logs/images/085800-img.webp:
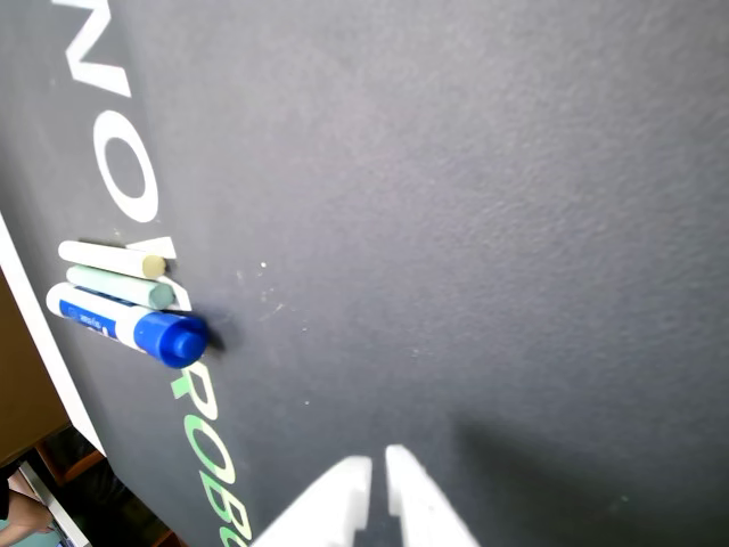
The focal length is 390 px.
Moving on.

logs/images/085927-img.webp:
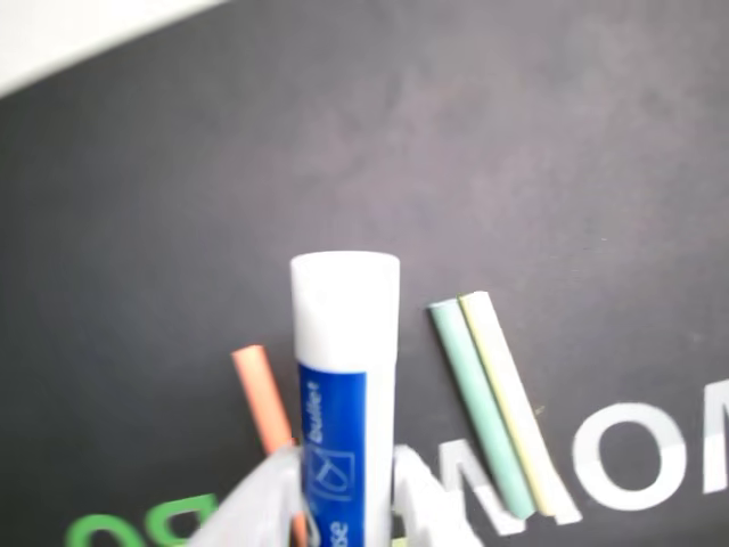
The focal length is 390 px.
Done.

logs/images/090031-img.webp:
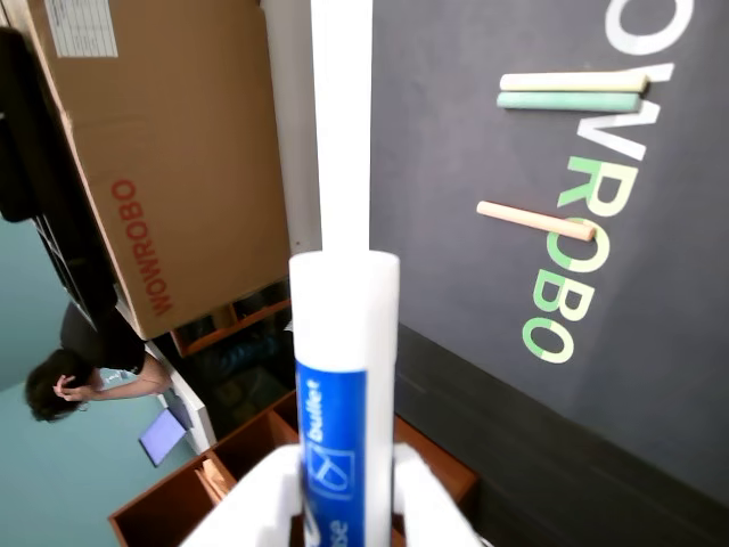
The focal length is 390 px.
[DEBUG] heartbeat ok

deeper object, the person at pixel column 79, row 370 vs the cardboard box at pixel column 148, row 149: the person
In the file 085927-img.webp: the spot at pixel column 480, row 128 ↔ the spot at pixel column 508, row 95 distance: 1.3 cm
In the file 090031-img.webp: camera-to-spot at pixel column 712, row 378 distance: 24.0 cm
